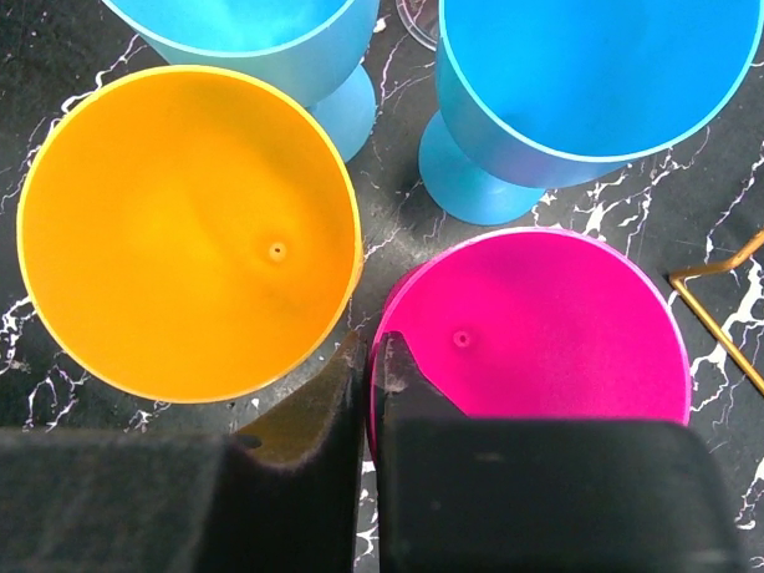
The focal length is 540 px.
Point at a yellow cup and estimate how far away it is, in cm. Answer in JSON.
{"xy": [192, 243], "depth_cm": 20.2}
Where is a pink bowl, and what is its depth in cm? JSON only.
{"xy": [533, 320], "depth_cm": 18.0}
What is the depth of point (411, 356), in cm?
12.1
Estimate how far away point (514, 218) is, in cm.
30.1
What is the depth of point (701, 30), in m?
0.157
